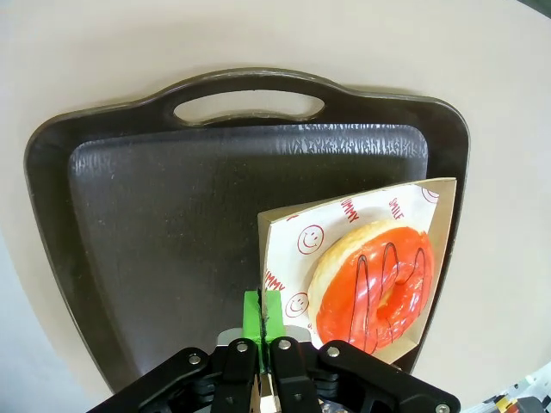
which one is more distant the red-iced donut at (x=378, y=288) or the point at (x=133, y=320)
A) the red-iced donut at (x=378, y=288)
B) the point at (x=133, y=320)
Answer: B
The point at (x=363, y=136) — depth?
A) 359 millimetres
B) 198 millimetres
C) 651 millimetres
D) 1180 millimetres
Answer: B
Distance from camera to the cardboard box at (x=288, y=227) minus distance to the point at (x=287, y=335): what is it?
A) 29 millimetres
B) 17 millimetres
C) 51 millimetres
D) 88 millimetres
Answer: A
What's nearer the camera in this picture, the point at (x=492, y=58) or the point at (x=71, y=24)?
A) the point at (x=492, y=58)
B) the point at (x=71, y=24)
Answer: B
What is the direct line distance between the cardboard box at (x=288, y=227) and the red-iced donut at (x=378, y=288)?
A) 65 millimetres
B) 133 millimetres
Answer: A
how far away is the point at (x=196, y=239) from the camera in this shot
A) 133 millimetres
B) 211 millimetres
Answer: B
If I'm looking through this camera, how far away is the point at (x=251, y=277)?
A) 455 millimetres
B) 915 millimetres
C) 227 millimetres
Answer: C
